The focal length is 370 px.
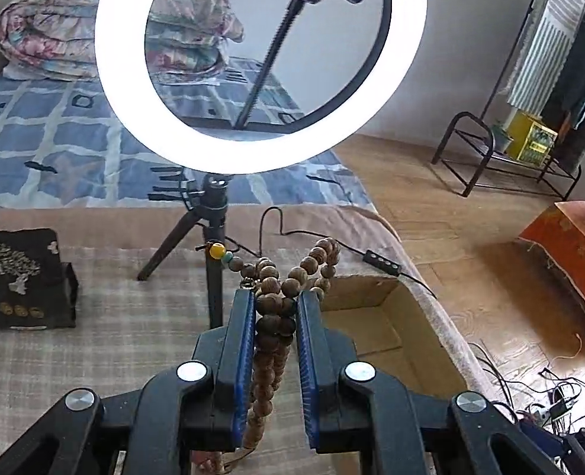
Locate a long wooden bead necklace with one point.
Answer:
(272, 326)

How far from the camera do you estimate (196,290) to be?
0.463 metres

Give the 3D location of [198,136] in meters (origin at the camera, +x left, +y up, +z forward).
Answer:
(0.073, 0.078, 0.269)

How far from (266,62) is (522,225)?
2.021 meters

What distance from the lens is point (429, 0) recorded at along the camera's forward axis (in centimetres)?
148.5

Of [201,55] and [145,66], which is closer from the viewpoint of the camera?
[145,66]

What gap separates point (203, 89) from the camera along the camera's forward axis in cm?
102.3

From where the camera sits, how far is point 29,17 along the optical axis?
648mm

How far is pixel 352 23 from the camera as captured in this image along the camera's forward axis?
1.497 meters

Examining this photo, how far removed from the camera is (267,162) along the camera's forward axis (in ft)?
1.050

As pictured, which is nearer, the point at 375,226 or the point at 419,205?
the point at 375,226

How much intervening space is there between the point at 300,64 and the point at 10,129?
131.9 centimetres

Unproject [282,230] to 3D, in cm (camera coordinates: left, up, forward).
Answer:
(1.7, 1.2, 60.4)

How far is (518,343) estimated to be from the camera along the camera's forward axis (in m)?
1.050

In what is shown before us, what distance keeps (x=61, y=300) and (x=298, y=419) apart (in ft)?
0.926

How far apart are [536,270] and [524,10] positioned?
1609 mm

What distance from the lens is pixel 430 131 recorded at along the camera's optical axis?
6.904 ft

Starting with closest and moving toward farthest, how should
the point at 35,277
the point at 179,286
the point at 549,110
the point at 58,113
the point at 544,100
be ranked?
the point at 35,277, the point at 179,286, the point at 58,113, the point at 544,100, the point at 549,110
